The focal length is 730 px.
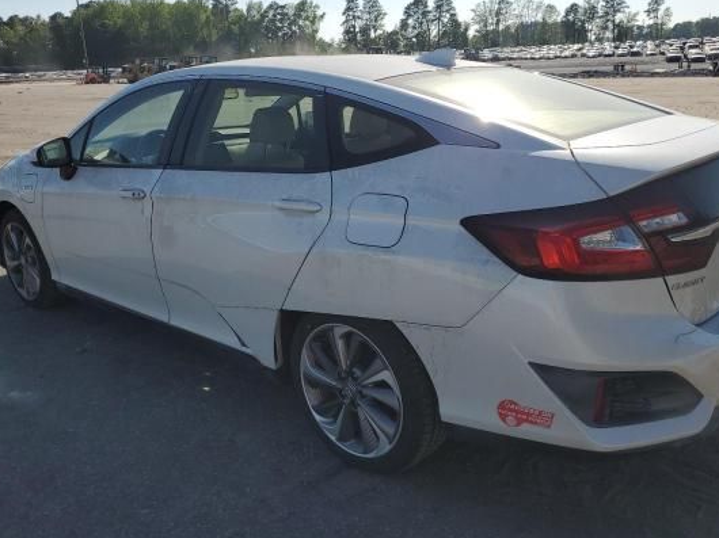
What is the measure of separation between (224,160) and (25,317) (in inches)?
96.5

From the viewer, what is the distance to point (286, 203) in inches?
119

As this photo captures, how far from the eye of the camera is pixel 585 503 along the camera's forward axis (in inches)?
110

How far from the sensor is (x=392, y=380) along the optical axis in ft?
9.30

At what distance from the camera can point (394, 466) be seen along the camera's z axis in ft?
9.71

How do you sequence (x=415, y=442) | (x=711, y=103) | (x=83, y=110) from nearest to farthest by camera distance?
(x=415, y=442)
(x=711, y=103)
(x=83, y=110)

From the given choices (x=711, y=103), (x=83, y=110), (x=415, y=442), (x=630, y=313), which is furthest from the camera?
(x=83, y=110)

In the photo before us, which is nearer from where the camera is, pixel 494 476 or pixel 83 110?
pixel 494 476

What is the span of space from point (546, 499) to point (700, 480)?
0.62 meters

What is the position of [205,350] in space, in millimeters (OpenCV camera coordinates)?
(-766, 404, 3675)

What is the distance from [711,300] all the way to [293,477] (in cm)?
176

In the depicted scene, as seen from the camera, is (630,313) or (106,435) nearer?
(630,313)

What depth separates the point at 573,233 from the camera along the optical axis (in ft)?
7.56

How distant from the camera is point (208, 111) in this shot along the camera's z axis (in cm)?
364

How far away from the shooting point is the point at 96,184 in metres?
4.11

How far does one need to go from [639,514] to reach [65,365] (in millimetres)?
3153

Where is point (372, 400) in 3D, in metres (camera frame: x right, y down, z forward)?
(0.05, 0.53, 3.00)

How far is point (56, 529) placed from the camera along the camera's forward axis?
2.80m

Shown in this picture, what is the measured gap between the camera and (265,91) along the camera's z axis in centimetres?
343

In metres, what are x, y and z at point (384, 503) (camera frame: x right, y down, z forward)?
(0.10, 0.91, 2.88)

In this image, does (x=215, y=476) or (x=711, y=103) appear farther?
(x=711, y=103)

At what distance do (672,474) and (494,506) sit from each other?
0.73 meters

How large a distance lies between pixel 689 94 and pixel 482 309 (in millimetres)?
25442
